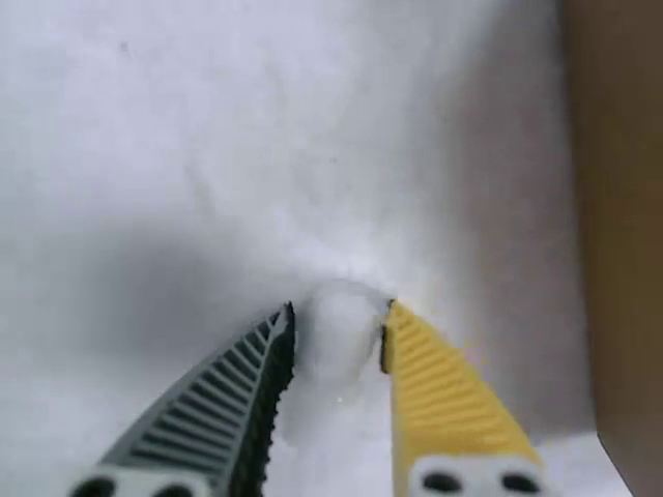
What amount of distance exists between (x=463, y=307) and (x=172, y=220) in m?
0.08

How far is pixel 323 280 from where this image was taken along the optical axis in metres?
0.12

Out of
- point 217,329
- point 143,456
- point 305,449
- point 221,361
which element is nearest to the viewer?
point 143,456

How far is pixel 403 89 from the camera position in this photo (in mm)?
102

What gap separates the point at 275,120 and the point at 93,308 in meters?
0.07

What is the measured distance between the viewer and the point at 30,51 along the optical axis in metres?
0.09

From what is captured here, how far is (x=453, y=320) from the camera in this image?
13.3 cm

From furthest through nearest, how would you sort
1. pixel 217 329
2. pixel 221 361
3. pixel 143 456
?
pixel 217 329, pixel 221 361, pixel 143 456

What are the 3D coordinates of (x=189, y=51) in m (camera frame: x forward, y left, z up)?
(0.096, 0.029, 0.040)

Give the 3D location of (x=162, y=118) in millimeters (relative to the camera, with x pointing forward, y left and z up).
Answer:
(101, 37, 28)

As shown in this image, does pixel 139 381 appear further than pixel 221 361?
Yes

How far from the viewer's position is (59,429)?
0.467 ft

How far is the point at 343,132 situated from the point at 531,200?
5.0 centimetres

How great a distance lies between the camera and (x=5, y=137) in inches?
3.98

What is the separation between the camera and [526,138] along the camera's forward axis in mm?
109

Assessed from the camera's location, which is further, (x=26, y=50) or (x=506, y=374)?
(x=506, y=374)

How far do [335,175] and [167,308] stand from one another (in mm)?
57

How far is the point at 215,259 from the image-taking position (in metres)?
0.12

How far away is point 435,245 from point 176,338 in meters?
0.07

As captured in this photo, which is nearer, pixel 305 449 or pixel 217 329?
pixel 217 329

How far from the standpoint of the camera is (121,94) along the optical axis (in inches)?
3.88

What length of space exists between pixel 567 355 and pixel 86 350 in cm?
13.9

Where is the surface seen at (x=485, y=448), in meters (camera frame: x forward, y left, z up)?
(0.085, -0.028, -0.036)
